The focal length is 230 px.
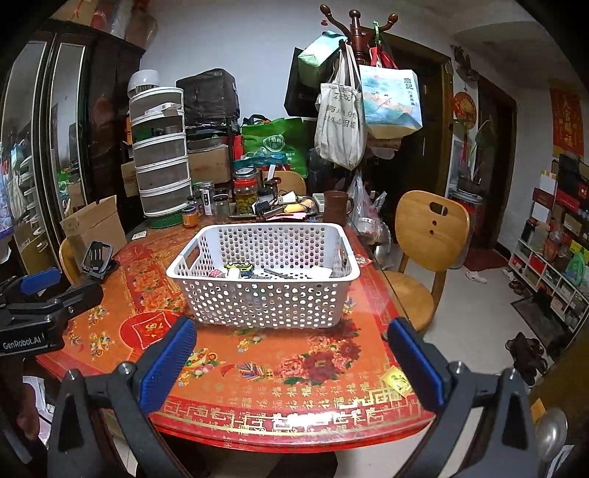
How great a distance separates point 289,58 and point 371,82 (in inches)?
37.06

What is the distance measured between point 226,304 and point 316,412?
0.713ft

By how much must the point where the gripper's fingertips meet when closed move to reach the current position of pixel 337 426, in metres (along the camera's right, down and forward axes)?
(0.060, 0.196, 0.101)

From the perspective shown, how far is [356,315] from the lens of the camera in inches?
16.45

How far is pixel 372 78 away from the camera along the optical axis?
2.313 ft

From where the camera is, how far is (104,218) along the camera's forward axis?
0.578 m

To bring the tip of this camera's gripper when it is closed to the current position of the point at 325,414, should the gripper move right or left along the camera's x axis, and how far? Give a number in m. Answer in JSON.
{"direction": "right", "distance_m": 0.045}

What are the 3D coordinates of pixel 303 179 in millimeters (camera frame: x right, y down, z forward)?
(64, -416, 1249)

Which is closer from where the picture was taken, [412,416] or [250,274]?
[412,416]

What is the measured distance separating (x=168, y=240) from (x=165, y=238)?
1.29 inches

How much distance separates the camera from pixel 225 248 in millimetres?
522

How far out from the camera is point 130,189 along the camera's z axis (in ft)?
3.814

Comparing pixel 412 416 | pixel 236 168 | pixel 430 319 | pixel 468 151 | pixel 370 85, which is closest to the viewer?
pixel 412 416

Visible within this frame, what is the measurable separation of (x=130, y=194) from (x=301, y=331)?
1443 mm

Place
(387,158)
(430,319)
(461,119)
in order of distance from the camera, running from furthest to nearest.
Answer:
(461,119) → (387,158) → (430,319)

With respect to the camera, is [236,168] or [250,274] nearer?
[250,274]

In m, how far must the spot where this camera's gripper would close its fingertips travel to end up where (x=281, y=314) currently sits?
0.234

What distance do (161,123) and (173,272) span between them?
0.741m

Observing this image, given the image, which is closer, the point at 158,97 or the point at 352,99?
the point at 158,97

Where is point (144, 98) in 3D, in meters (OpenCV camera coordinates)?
(-0.568, -0.596, 0.577)

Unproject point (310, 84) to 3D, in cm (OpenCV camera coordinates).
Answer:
(9.1, -83.6, 89.4)

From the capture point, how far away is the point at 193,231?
2.623 feet

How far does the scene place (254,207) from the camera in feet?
2.823

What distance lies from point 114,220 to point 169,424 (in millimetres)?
736

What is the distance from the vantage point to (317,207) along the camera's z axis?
930mm

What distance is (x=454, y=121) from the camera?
147.4cm

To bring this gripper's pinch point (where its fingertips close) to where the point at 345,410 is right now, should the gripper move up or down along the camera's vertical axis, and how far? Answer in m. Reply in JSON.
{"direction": "down", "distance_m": 0.184}
